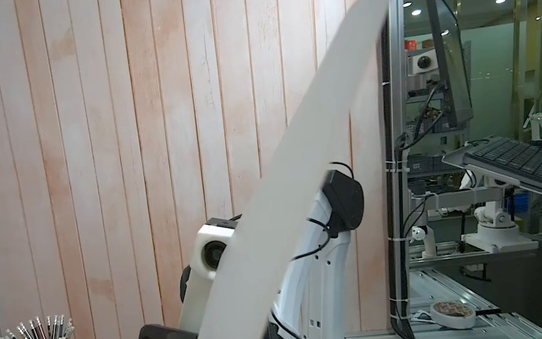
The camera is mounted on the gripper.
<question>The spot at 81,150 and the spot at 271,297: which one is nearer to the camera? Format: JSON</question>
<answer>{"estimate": "spot at 271,297"}</answer>
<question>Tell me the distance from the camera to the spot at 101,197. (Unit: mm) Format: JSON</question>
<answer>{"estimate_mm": 749}</answer>
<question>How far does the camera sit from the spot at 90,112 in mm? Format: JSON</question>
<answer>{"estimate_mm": 736}</answer>
